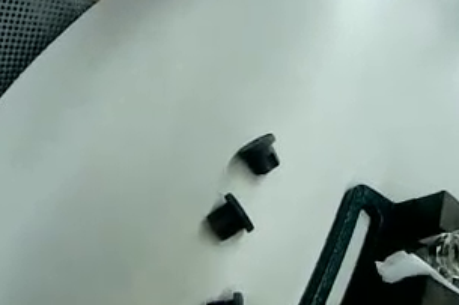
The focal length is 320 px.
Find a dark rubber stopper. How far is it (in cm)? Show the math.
Position in the image: (227, 218)
Edge pixels: (212, 230), (243, 209)
Size in pixels = √((243 - 212)² + (230 - 209)²) = 37 px
True size ≈ 1.6 cm
Distance = focal length × true size / size in pixels = 320 × 1.6 / 37 = 13.8 cm
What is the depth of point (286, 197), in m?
0.152
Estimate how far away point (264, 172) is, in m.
0.148
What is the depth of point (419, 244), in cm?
11.7
